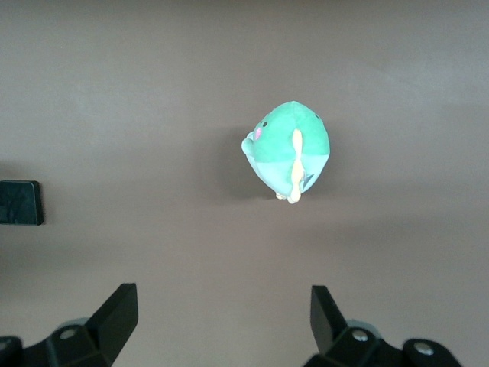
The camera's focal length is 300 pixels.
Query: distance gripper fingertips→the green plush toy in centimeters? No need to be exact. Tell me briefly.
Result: Looks like 24 centimeters.
